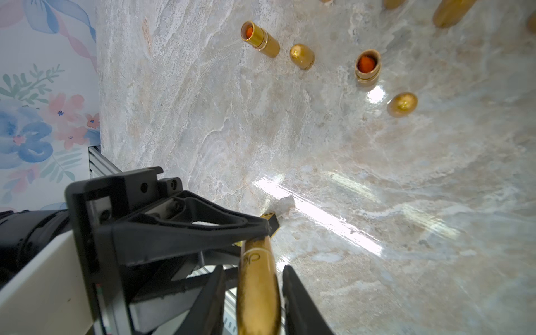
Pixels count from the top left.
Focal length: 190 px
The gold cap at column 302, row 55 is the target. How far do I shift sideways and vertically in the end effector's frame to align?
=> right by 4.4 cm and up by 9.8 cm
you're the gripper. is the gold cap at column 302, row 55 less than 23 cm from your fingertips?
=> yes
